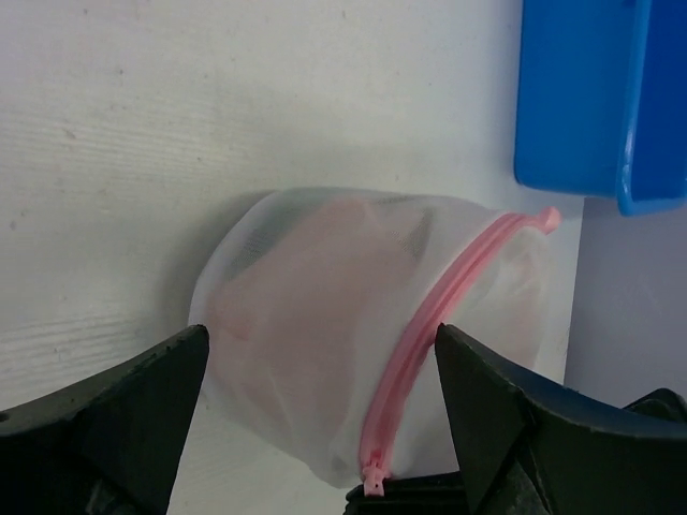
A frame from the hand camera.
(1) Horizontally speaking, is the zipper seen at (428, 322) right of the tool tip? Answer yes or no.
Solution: Yes.
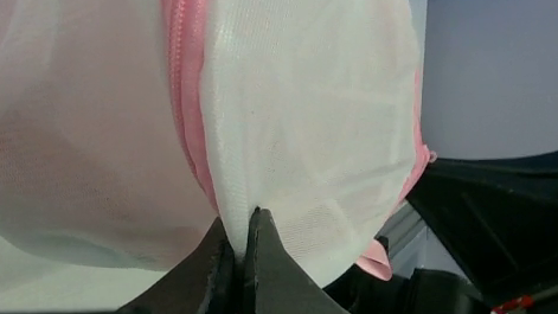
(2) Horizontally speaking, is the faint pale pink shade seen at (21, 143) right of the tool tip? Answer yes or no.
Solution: No.
